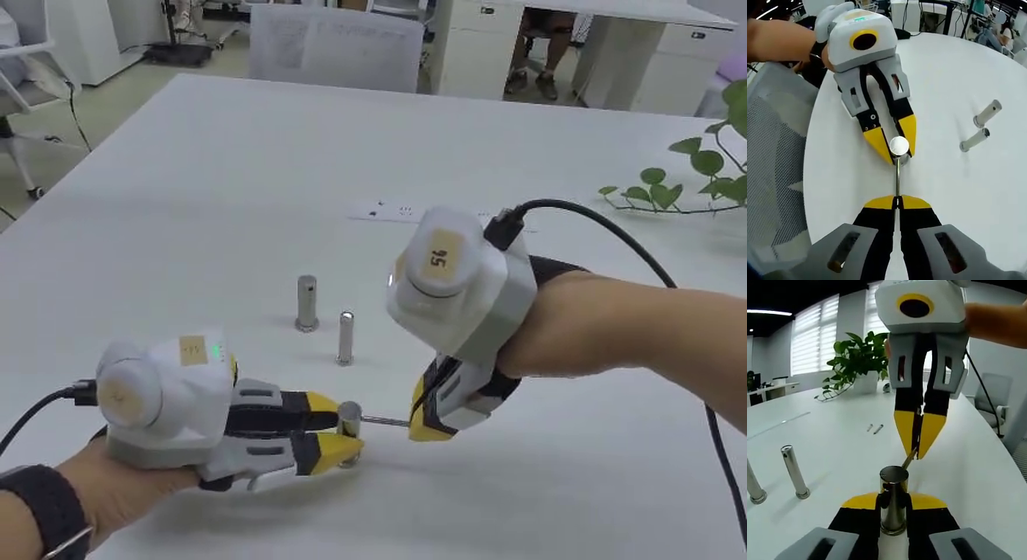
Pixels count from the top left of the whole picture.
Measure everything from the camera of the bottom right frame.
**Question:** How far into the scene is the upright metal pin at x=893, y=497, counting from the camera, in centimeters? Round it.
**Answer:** Looks like 10 cm.

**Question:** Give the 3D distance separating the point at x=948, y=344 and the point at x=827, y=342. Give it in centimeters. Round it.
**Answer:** Estimated: 342 cm.

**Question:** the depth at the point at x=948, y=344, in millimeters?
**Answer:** The point at x=948, y=344 sits about 126 mm away.

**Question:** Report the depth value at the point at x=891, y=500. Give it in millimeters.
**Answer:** The camera is 100 mm from the point at x=891, y=500.

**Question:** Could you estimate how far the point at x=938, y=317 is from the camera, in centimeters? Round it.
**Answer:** It's about 10 cm away.

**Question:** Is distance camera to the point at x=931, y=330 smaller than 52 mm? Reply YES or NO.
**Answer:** NO

